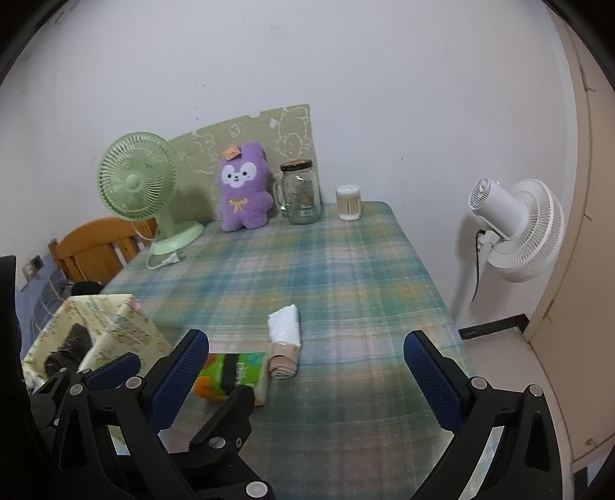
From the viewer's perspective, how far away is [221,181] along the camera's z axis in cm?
54.3

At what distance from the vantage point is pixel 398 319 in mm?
266

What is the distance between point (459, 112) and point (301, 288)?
63.5 cm

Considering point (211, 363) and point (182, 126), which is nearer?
point (211, 363)

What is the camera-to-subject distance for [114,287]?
0.444 metres

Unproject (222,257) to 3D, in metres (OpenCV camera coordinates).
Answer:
(-0.172, -0.016, 0.471)

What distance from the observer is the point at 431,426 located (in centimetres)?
15.0

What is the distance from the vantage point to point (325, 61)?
423 millimetres

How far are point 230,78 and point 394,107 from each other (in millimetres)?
432

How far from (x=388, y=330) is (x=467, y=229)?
0.603m

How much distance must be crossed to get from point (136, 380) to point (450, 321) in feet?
0.988

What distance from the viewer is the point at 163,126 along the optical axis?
0.516 m

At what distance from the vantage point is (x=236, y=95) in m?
0.482

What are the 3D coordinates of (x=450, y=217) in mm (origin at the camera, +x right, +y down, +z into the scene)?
(446, -146, 620)

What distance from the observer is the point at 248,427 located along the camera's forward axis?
9.1 centimetres

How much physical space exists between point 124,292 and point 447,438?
604 millimetres

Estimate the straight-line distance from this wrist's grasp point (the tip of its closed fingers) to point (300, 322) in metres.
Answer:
0.165

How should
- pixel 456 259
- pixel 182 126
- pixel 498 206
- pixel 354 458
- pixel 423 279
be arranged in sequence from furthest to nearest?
pixel 456 259 > pixel 182 126 > pixel 498 206 > pixel 423 279 > pixel 354 458

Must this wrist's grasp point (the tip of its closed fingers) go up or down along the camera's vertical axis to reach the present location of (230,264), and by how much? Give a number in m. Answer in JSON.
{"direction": "up", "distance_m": 0.038}

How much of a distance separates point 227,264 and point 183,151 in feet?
1.335

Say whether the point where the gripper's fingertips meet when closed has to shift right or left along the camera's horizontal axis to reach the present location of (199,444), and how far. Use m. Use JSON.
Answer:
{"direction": "left", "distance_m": 0.043}

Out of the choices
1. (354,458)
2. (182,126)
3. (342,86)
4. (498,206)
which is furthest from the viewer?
(182,126)

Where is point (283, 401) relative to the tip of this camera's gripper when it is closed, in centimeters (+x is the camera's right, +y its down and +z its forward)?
(-2.3, 9.6, 7.3)

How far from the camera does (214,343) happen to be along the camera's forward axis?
27.7cm

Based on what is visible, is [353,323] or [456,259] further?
[456,259]

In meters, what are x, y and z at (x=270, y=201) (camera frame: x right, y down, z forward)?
(-0.087, -0.156, 0.567)

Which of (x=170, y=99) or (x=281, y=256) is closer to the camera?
(x=281, y=256)
